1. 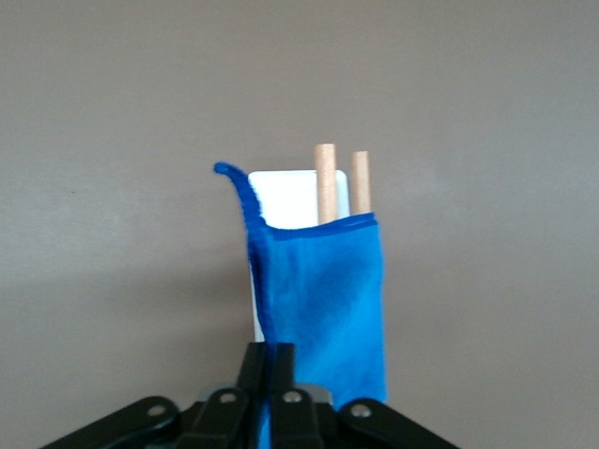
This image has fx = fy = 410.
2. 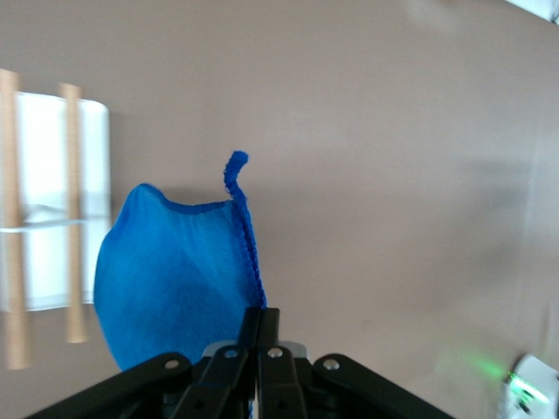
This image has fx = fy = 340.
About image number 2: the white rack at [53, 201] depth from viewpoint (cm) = 38.2
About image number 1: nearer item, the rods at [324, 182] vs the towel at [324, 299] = towel
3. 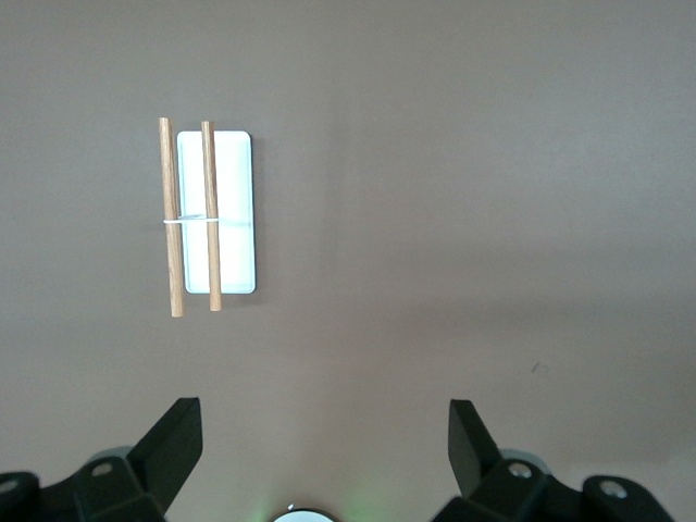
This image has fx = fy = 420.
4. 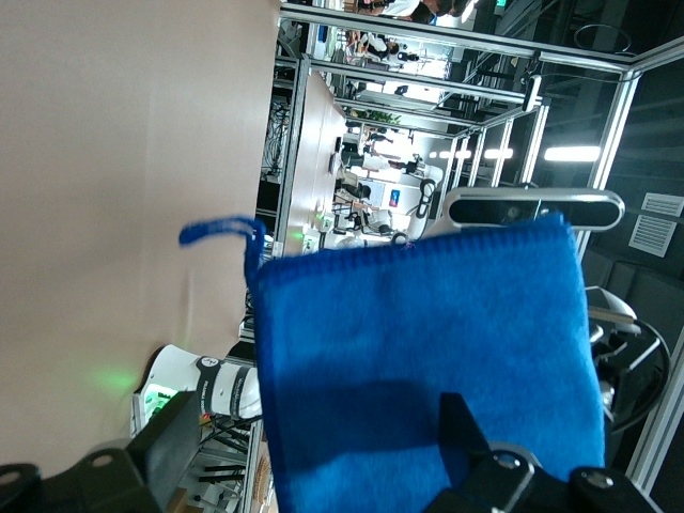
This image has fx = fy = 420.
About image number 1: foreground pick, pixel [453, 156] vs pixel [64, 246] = pixel [64, 246]
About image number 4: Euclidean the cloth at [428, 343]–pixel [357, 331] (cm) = 2.7
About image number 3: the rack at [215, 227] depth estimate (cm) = 54.5
